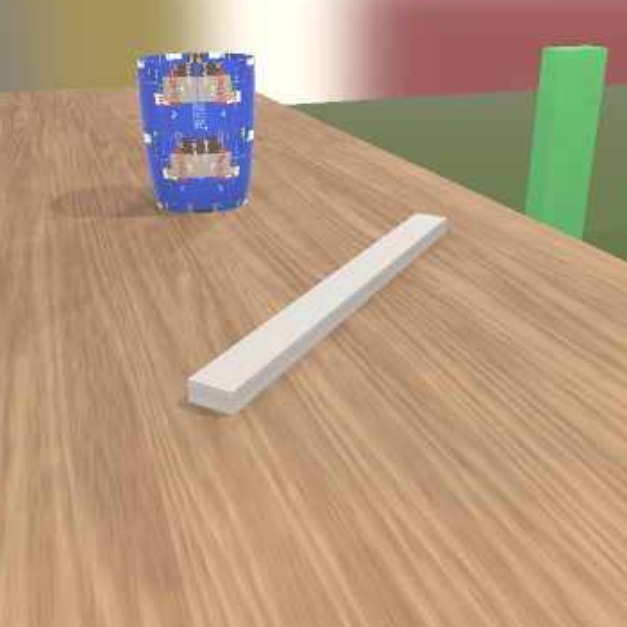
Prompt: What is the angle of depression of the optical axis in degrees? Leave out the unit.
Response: 24

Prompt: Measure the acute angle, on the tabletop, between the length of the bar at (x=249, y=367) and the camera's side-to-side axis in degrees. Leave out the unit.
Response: 63

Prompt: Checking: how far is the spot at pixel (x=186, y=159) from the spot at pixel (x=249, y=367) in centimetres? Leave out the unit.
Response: 26.3

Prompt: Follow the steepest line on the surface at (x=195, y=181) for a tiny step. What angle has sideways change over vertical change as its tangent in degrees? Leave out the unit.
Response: 8

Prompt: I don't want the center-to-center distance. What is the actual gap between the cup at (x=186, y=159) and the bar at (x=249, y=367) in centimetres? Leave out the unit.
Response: 13.4

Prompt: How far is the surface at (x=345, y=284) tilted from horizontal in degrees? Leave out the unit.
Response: 1

